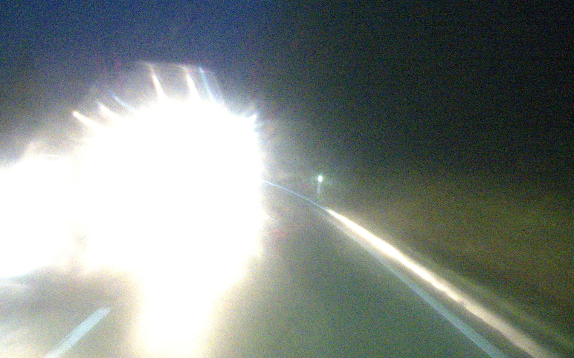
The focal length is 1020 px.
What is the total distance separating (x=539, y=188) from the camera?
20306 millimetres

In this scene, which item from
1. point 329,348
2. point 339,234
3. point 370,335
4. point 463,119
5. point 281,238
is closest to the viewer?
point 329,348

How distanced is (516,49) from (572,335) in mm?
21991

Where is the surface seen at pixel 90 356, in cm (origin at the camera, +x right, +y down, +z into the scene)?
(-152, 141, 802)

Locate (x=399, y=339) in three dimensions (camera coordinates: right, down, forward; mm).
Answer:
(999, 1431, 8946)

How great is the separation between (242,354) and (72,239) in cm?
447

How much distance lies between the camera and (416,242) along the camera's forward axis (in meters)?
18.8

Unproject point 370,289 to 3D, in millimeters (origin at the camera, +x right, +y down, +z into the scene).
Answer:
(1048, 1399, 12586)

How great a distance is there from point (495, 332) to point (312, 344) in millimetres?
1902

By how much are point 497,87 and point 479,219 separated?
1110cm

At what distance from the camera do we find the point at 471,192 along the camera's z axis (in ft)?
82.6

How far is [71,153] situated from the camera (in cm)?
1198

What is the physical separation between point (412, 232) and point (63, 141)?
37.1ft

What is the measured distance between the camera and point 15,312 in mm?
11776

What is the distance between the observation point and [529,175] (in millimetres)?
23442

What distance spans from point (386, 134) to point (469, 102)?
585 inches

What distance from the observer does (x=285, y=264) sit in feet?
49.9

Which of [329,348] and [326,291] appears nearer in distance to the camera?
[329,348]

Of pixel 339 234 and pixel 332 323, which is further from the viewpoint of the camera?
pixel 339 234

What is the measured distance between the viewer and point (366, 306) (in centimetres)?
1100

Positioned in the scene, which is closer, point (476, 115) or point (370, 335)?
point (370, 335)

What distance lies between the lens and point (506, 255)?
1610 cm

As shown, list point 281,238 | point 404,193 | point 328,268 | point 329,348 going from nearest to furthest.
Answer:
point 329,348, point 328,268, point 281,238, point 404,193
